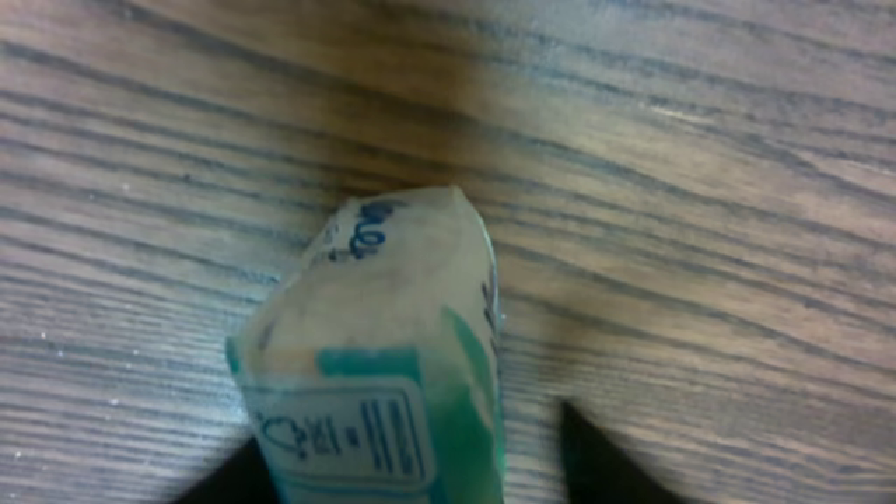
tool tip to the snack bag at (361,357), distance please
Answer in a sentence. From the end effector fingertips to the snack bag at (361,357) it is 4.5 cm.
